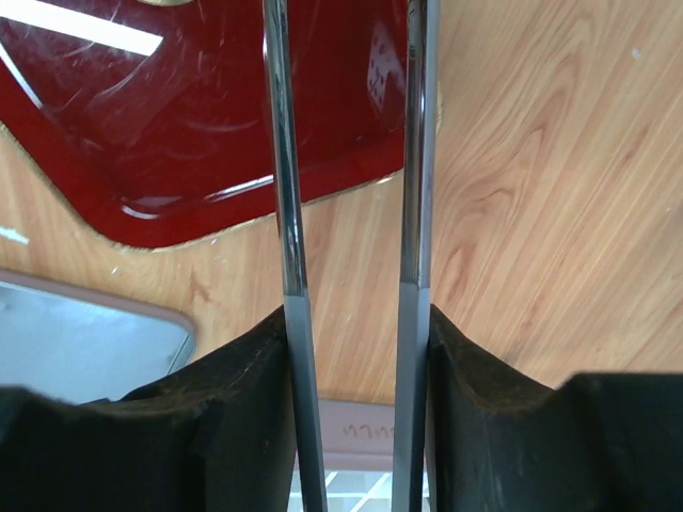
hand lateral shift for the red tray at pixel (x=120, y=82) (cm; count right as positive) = -10.1
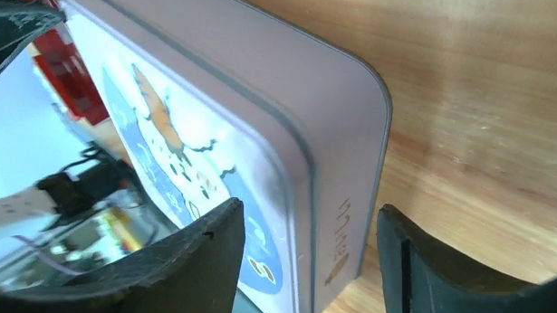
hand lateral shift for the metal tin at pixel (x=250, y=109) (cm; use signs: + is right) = -2.0
